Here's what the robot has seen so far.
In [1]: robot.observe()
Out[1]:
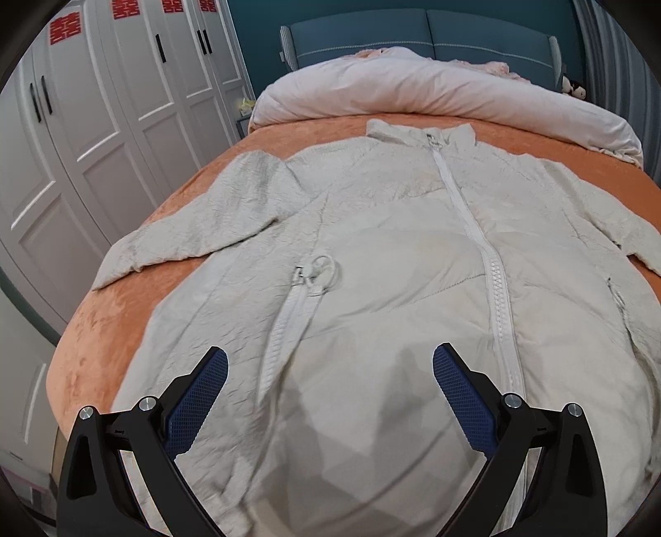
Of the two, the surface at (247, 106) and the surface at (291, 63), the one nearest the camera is the surface at (291, 63).
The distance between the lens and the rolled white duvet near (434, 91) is 614 mm.
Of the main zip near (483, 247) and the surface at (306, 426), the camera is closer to the surface at (306, 426).
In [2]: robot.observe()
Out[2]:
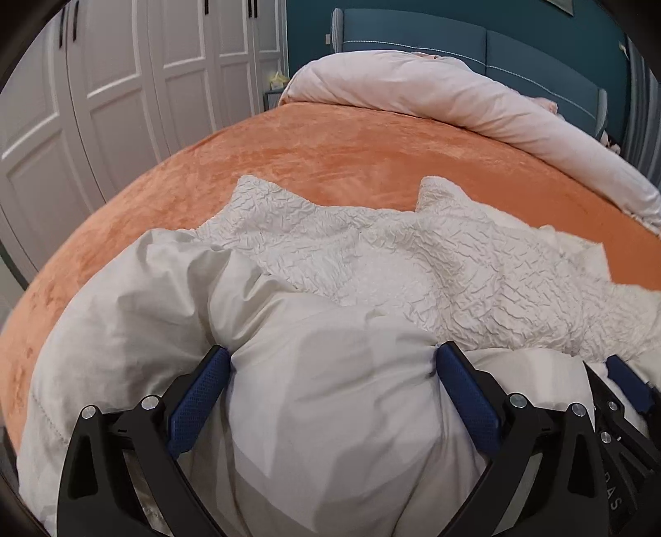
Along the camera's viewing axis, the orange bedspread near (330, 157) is 365 mm out.
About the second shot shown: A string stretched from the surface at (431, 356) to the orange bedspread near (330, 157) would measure 342 mm.
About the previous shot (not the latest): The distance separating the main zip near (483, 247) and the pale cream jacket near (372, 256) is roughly 97 mm.
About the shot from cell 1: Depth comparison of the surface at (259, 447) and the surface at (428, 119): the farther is the surface at (428, 119).
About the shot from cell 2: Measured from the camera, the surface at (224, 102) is 1141 mm away.
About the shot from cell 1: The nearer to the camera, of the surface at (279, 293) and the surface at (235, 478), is the surface at (235, 478).
